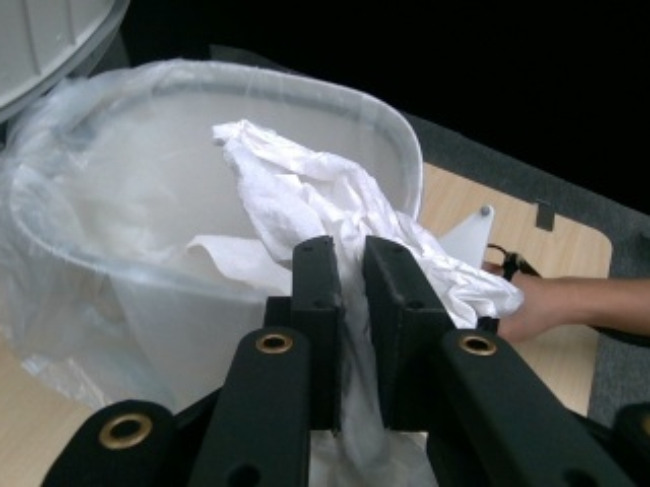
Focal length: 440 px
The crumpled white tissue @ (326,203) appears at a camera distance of 12.6 centimeters.
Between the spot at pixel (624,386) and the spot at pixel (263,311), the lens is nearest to the spot at pixel (263,311).
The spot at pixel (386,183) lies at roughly 28.8 centimeters from the camera.
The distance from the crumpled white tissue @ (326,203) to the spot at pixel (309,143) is 20.1 centimeters.
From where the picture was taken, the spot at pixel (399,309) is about 7.8 centimeters away.
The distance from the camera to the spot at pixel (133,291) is 17.9 centimeters.
